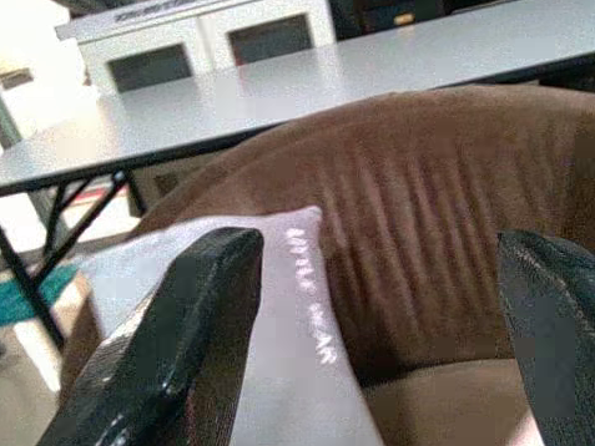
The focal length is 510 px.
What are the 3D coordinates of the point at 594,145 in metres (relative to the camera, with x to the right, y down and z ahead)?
(0.371, -0.097, 0.599)

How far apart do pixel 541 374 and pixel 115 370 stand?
6.6 cm

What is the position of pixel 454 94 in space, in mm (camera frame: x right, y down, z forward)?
(230, -188, 717)

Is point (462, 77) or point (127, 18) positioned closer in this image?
point (462, 77)

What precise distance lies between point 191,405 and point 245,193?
25.13 inches

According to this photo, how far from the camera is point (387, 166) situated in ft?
2.272

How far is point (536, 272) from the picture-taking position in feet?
0.271

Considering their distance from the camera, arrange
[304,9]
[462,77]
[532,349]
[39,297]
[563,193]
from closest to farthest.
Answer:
[532,349], [563,193], [462,77], [39,297], [304,9]

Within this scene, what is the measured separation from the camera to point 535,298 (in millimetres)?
83

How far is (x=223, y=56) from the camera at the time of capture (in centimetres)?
141.3

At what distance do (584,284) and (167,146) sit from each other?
2.736 ft

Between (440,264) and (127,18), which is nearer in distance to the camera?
(440,264)

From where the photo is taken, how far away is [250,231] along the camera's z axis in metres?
0.099

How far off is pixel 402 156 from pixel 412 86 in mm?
184

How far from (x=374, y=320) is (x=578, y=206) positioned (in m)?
0.305

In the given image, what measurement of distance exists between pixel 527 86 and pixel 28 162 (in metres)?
0.897

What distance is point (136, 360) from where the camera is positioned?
6.5cm

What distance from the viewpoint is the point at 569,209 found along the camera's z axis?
0.615m

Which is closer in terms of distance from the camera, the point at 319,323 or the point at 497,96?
the point at 319,323

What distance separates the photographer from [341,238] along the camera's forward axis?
2.270 ft

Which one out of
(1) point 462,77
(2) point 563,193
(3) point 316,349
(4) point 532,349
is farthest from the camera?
(1) point 462,77

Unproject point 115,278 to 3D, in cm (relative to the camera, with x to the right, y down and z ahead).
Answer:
(-18.0, 5.5, 52.4)

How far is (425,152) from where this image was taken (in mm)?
684
